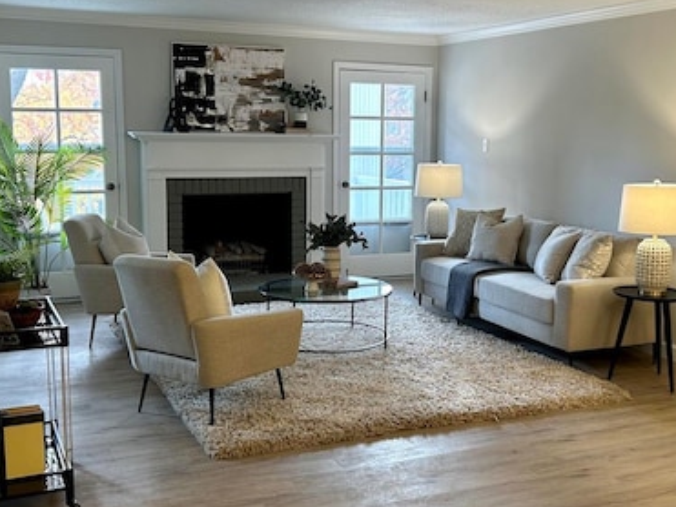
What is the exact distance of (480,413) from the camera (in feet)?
13.7

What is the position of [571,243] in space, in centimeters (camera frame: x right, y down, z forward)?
(156, -7, 533)

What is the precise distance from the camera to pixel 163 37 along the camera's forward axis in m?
6.87

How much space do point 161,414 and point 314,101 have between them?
387 cm

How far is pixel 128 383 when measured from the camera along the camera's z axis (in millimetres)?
4765

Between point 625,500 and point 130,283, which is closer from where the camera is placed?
point 625,500

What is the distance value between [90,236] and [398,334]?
2168 mm

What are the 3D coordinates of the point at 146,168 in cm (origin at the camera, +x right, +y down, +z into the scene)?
(-159, -71, 685)

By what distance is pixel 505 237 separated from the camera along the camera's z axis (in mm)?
6032

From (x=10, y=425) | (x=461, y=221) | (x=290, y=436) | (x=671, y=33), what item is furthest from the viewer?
(x=461, y=221)

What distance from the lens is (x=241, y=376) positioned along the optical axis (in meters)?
4.02

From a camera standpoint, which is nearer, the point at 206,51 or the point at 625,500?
the point at 625,500

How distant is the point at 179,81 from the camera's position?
694 cm

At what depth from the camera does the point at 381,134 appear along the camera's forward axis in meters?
7.75

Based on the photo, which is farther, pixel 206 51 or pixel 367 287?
pixel 206 51

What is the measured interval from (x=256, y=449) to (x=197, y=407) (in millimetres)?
610

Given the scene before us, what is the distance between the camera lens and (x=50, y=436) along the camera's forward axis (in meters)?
3.63

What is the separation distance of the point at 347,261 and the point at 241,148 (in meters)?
1.48

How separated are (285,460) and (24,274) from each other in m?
1.38

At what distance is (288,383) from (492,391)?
45.0 inches

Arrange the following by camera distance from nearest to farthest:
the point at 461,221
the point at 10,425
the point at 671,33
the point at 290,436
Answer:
the point at 10,425
the point at 290,436
the point at 671,33
the point at 461,221

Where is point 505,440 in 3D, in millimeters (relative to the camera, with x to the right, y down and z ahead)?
(812, 900, 3895)

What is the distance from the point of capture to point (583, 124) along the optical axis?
232 inches
